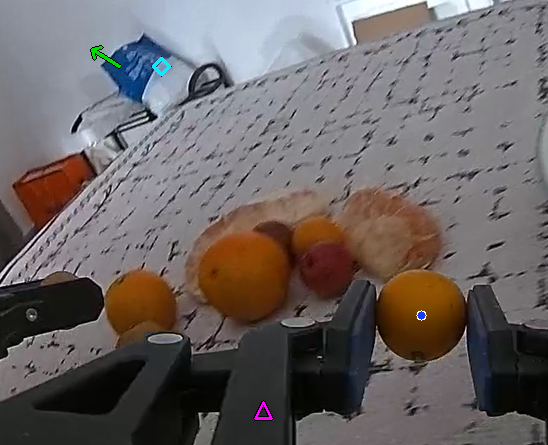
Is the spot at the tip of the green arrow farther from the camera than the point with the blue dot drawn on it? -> Yes.
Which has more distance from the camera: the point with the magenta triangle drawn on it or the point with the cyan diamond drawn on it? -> The point with the cyan diamond drawn on it.
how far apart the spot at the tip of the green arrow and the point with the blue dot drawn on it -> 234.8 centimetres.
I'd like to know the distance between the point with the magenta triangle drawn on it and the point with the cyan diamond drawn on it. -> 206.3 centimetres.
